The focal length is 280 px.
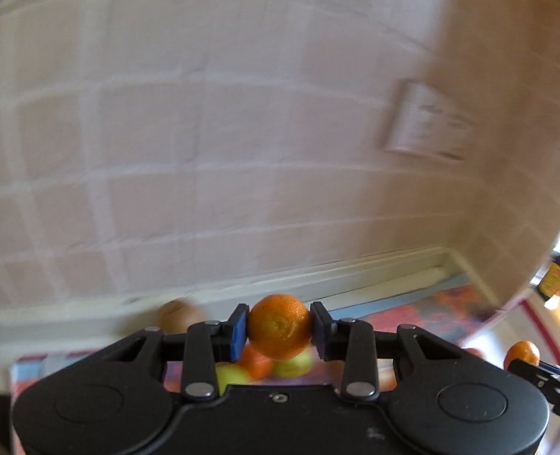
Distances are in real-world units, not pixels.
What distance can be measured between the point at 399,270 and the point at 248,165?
354 mm

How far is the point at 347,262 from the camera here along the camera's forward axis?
1.320 ft

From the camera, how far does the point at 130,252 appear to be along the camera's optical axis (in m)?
0.25

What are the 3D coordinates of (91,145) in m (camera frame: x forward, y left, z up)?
(0.173, 0.147, 0.067)

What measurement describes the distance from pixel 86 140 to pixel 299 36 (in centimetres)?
18.6

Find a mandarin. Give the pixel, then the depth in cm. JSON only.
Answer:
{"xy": [279, 324], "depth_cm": 12.4}

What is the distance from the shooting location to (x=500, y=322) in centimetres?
36.8

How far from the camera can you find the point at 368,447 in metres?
0.04

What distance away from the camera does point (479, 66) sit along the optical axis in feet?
0.83

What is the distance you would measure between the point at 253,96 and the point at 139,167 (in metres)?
0.11

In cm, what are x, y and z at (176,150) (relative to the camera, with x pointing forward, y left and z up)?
(20.8, 8.5, 6.4)

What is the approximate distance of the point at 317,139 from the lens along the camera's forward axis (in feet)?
0.83

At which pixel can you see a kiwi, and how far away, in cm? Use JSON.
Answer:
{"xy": [177, 313], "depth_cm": 26.4}

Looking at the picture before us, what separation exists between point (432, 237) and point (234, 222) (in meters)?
0.39

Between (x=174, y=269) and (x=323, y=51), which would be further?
(x=174, y=269)

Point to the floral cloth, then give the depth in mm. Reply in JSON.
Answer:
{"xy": [444, 310], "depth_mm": 404}

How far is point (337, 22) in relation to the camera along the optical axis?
183 mm

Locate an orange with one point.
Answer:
(256, 361)

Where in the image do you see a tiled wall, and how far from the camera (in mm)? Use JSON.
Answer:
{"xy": [204, 151], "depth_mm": 219}

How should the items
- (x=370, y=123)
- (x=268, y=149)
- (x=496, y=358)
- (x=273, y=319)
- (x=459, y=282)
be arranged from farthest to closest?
(x=459, y=282) → (x=496, y=358) → (x=370, y=123) → (x=268, y=149) → (x=273, y=319)

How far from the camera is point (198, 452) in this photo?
0.125 feet

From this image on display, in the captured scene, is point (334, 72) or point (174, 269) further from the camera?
point (174, 269)
